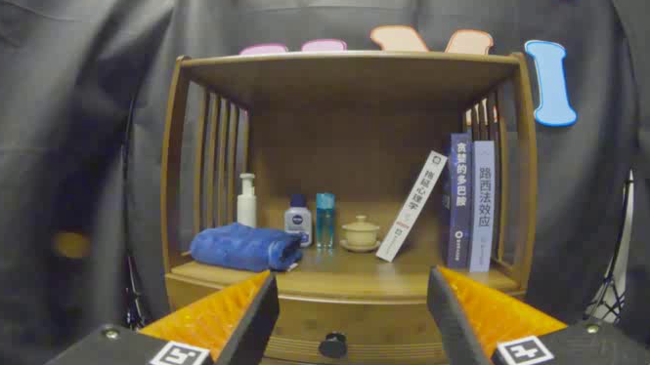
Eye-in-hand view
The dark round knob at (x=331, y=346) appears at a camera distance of 0.388 metres.
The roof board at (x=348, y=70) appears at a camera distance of 0.484 metres.
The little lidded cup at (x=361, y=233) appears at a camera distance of 0.654 metres.
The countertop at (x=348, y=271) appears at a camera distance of 0.532 metres.
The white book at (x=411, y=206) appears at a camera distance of 0.572 metres.
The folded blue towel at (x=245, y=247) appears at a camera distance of 0.501 metres.
